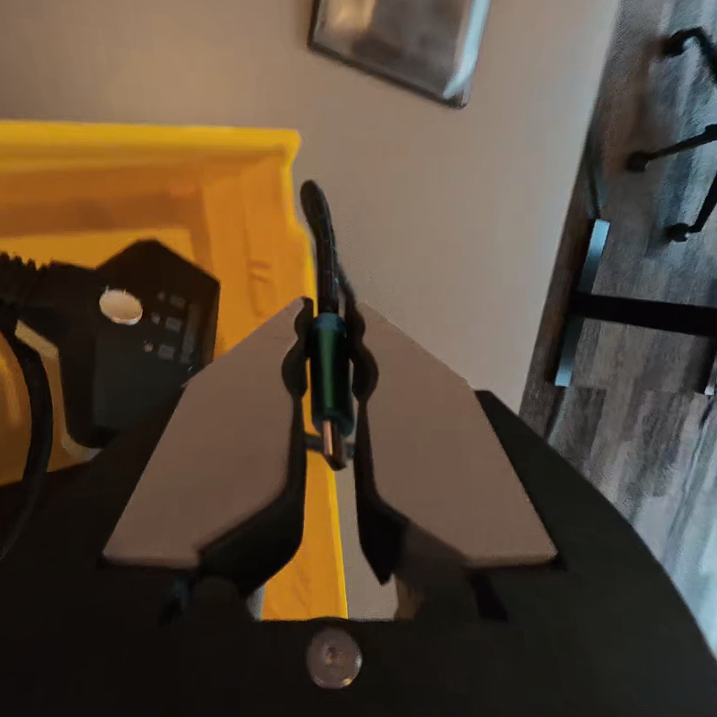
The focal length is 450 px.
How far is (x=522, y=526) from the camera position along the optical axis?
7.1 cm

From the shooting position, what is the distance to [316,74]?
252 millimetres

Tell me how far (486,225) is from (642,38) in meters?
1.637

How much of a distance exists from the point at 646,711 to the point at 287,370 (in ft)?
0.254

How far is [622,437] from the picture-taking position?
6.406ft

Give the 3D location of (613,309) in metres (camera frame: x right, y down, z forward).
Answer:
(0.785, -0.160, 1.466)

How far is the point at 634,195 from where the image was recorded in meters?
1.623

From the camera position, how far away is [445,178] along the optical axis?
314mm

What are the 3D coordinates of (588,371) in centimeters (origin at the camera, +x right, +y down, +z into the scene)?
(83.5, 3.9, 173.3)

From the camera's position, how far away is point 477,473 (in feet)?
0.258

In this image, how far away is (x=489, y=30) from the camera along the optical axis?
0.987ft

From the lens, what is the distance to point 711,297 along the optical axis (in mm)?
2048

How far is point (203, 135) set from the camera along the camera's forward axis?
14.0cm

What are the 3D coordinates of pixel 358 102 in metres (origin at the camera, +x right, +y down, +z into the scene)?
(-0.002, -0.155, 0.268)
